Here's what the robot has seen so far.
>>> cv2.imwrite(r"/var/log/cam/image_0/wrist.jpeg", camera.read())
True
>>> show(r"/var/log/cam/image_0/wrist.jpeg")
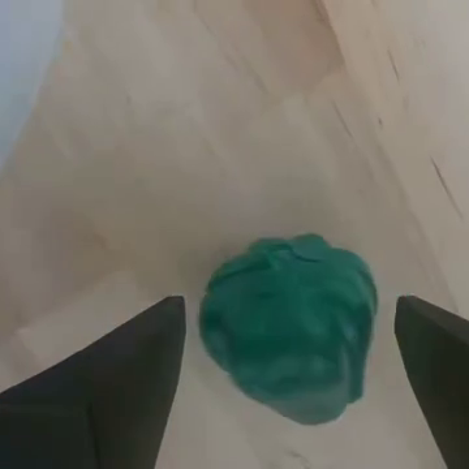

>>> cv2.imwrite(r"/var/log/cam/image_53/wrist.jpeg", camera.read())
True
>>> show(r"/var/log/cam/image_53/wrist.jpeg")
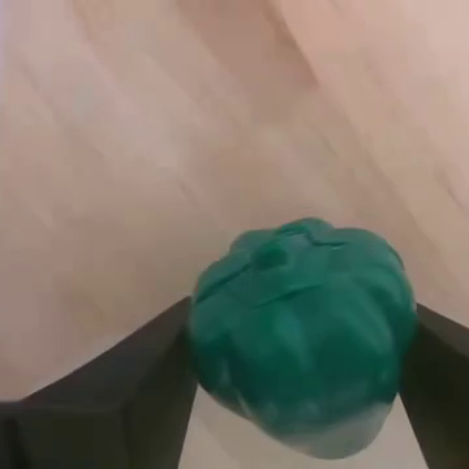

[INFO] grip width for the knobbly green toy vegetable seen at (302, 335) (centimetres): 4.5
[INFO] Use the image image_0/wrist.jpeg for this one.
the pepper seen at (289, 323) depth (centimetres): 9.9
